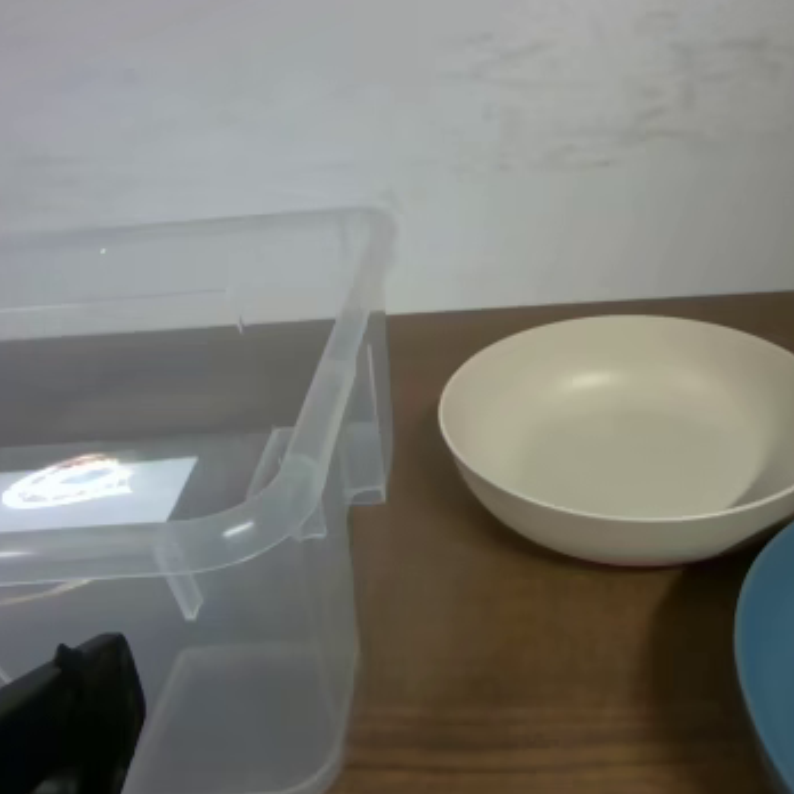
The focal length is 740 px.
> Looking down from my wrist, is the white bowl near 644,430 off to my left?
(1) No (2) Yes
1
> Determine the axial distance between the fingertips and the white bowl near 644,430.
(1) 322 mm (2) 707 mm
1
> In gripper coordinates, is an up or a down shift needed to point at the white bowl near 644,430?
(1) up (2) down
2
